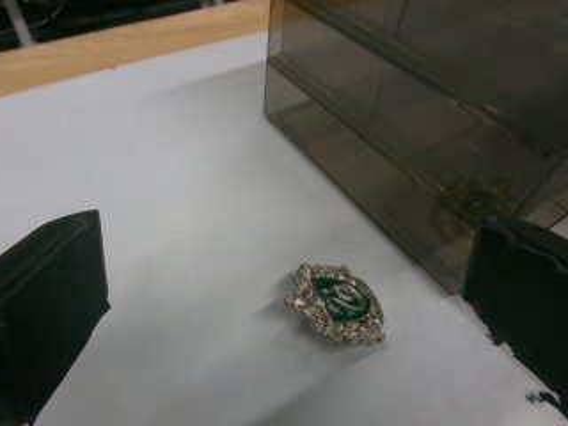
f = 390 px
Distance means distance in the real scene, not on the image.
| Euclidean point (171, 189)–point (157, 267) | 4.3 centimeters |
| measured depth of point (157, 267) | 15.2 centimeters |
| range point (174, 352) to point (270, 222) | 6.8 centimeters |
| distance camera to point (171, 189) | 17.9 centimeters |
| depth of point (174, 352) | 13.1 centimeters |
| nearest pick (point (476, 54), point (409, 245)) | point (476, 54) |
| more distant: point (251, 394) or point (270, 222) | point (270, 222) |
